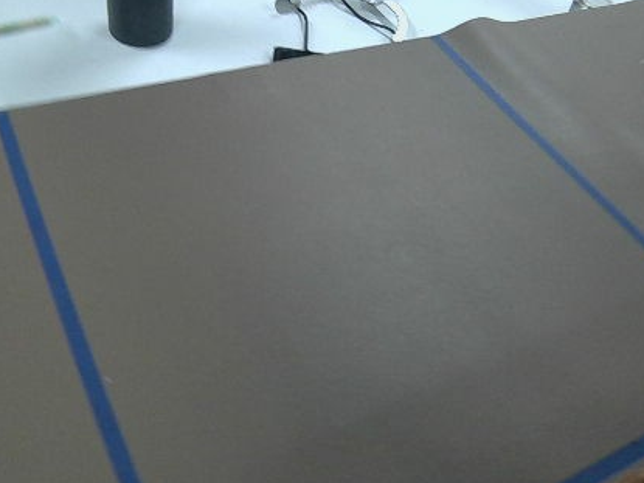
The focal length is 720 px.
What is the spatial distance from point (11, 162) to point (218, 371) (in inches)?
8.13

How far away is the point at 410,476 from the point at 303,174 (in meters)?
0.225

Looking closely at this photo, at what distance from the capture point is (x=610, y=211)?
0.563 metres

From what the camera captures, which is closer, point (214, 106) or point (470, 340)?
point (470, 340)

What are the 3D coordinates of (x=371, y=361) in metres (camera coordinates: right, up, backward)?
(0.029, -0.071, -0.434)

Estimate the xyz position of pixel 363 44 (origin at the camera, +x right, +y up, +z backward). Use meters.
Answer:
(0.049, 0.230, -0.829)

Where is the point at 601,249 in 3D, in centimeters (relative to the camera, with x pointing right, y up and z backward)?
(20.6, -0.5, -53.4)

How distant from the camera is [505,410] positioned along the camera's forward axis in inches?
16.92

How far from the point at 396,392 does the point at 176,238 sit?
0.168 m

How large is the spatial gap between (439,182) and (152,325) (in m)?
0.244

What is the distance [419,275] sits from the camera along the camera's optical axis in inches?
19.04

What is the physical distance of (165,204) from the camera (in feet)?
1.576

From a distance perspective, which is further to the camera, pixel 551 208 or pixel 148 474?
pixel 551 208

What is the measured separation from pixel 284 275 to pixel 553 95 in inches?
13.28

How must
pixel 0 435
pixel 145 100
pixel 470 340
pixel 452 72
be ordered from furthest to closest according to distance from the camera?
pixel 452 72, pixel 145 100, pixel 470 340, pixel 0 435

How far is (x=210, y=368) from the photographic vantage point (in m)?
0.410

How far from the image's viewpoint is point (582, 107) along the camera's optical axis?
25.42 inches

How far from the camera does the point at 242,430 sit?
0.391 m

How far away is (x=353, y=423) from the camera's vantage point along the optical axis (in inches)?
15.99

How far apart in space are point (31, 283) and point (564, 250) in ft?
1.183

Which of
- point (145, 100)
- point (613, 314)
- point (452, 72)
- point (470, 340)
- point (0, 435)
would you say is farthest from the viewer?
point (452, 72)

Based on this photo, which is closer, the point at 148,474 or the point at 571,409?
the point at 148,474

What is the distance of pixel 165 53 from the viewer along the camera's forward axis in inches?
29.41
